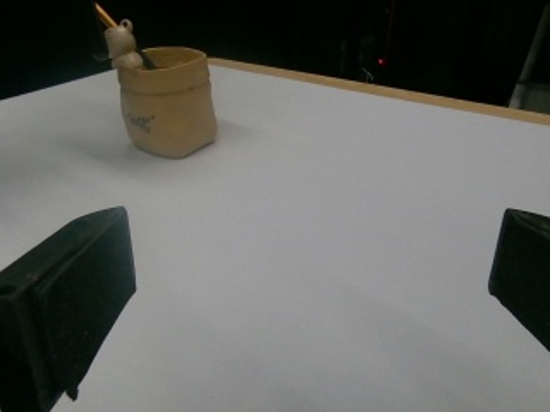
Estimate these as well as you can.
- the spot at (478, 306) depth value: 17.8 centimetres.
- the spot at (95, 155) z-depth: 33.8 centimetres.
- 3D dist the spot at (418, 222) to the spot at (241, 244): 11.2 centimetres.
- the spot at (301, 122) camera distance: 37.8 centimetres.
